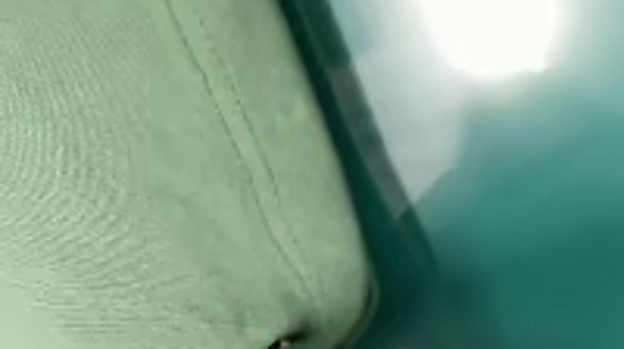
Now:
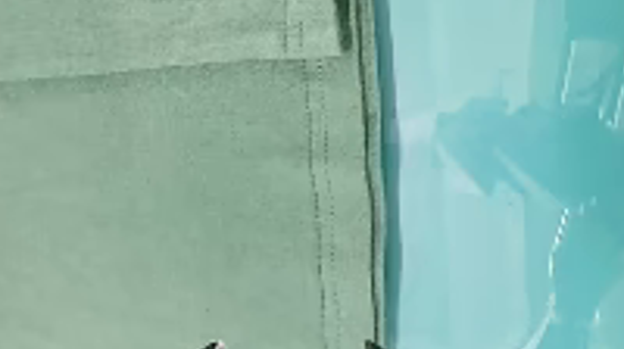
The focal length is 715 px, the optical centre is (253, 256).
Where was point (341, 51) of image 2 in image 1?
out of view
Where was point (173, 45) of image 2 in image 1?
out of view
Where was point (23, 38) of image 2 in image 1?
out of view
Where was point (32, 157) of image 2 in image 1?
out of view
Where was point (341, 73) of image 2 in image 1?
out of view
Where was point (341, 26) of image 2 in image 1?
out of view
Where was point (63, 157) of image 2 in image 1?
out of view
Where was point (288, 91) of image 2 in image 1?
out of view
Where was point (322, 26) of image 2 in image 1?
out of view
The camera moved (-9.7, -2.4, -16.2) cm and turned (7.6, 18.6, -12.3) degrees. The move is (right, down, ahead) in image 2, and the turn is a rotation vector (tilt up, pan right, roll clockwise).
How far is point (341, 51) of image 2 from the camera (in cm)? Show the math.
In image 1: out of view, so can't triangulate
Depth by eye: about 27.0 cm
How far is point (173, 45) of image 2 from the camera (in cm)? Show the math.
In image 1: out of view, so can't triangulate
Depth by eye: about 29.3 cm
